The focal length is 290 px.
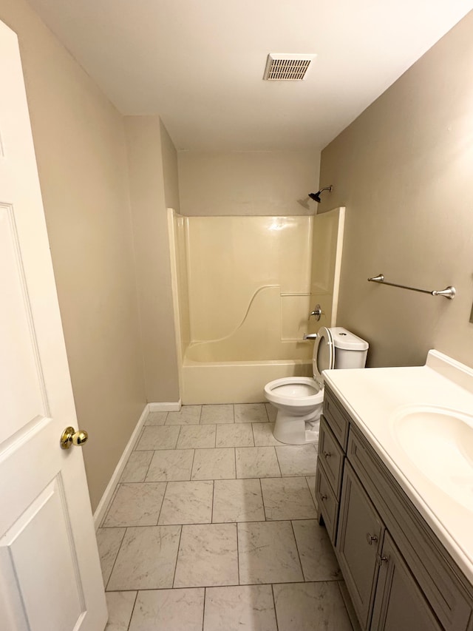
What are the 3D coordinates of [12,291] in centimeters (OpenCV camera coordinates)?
(-53, -6, 70)

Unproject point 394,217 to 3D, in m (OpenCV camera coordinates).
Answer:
(0.85, -0.53, 1.59)

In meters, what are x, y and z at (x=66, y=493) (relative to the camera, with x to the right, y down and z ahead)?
(-0.52, 0.54, 0.90)

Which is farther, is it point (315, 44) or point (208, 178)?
point (208, 178)

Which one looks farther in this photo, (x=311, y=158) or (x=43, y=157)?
(x=311, y=158)

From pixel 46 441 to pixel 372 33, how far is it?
1.92m

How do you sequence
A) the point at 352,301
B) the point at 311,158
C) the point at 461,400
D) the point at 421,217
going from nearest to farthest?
the point at 461,400, the point at 421,217, the point at 352,301, the point at 311,158

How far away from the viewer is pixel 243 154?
279cm

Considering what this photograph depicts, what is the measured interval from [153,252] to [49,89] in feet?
3.73

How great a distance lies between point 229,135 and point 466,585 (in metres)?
2.70

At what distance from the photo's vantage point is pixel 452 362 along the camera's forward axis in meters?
1.22

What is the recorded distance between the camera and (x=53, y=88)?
1222 millimetres

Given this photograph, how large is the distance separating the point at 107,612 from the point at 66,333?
1119mm

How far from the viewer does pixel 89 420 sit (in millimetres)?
1486

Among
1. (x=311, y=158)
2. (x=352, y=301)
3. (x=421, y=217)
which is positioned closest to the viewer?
(x=421, y=217)

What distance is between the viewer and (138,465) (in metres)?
1.99

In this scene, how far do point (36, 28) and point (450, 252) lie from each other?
1.86 metres

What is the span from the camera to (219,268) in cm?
301

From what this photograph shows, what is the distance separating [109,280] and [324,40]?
1590 millimetres

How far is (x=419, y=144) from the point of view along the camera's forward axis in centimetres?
138

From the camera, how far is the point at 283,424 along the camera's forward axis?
7.14 feet

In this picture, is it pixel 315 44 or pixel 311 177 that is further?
pixel 311 177

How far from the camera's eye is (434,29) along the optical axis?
1.19m
